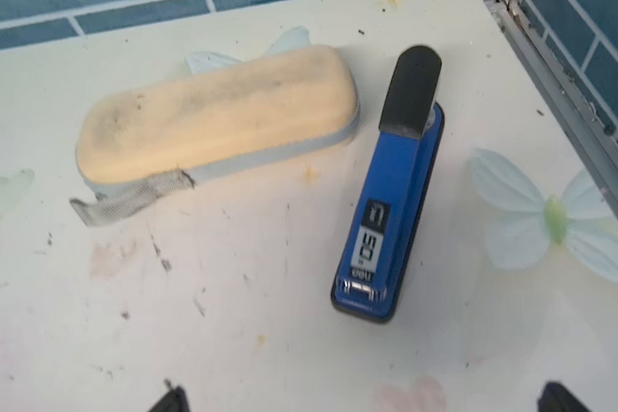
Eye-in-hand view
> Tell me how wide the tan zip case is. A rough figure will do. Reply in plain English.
roughly 7 centimeters
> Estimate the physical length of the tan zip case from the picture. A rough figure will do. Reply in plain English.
18 centimeters or so.
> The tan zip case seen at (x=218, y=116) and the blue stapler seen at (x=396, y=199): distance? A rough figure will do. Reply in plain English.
I get 12 centimeters.
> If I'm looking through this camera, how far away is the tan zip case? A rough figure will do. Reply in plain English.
Depth: 27 centimeters.
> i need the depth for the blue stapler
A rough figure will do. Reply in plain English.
Roughly 23 centimeters.
